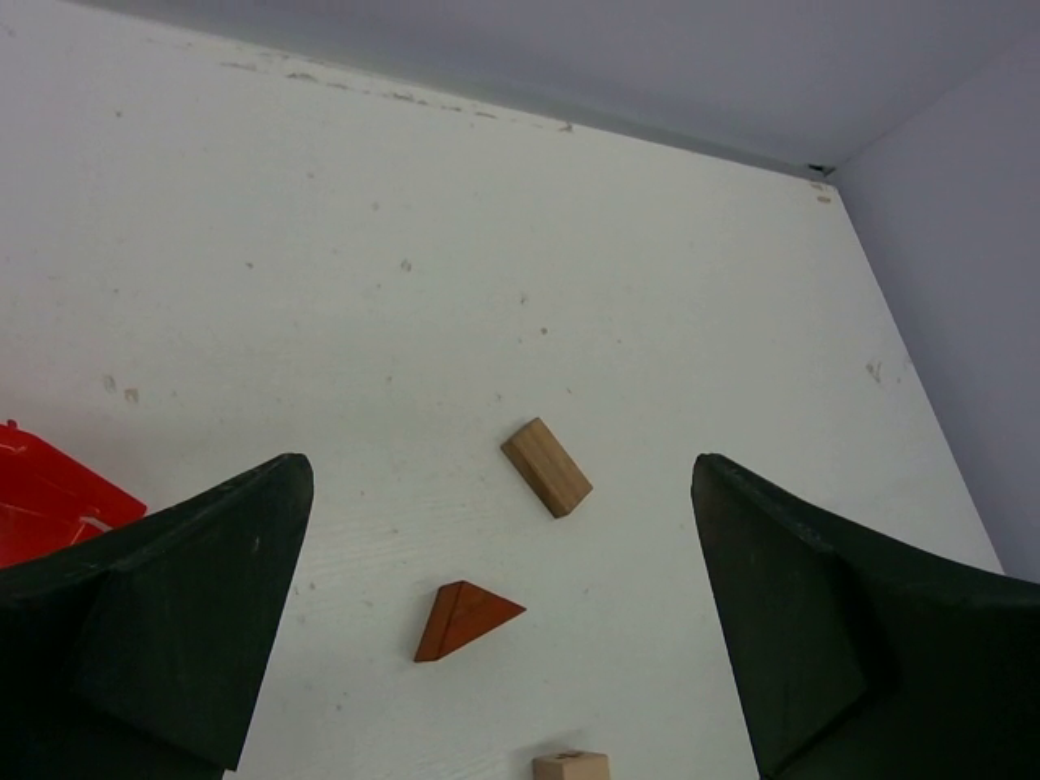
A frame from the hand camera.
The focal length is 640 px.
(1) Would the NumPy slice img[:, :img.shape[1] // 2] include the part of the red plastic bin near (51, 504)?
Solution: yes
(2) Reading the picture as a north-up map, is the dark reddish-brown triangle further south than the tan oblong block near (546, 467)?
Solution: yes
